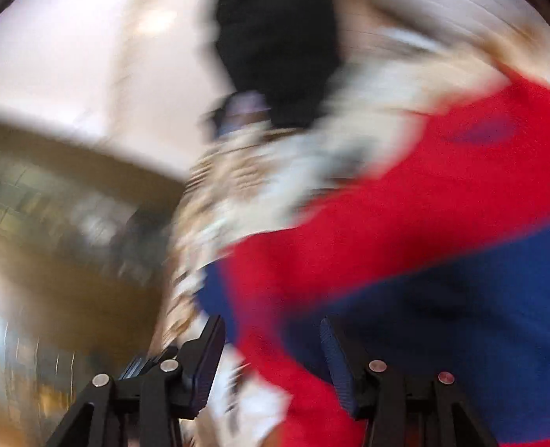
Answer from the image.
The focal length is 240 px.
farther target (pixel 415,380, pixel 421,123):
pixel 421,123
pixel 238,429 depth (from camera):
21.0 centimeters
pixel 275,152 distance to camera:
43.6 centimeters
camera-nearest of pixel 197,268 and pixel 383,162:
pixel 383,162
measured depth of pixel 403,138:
20.7 centimeters
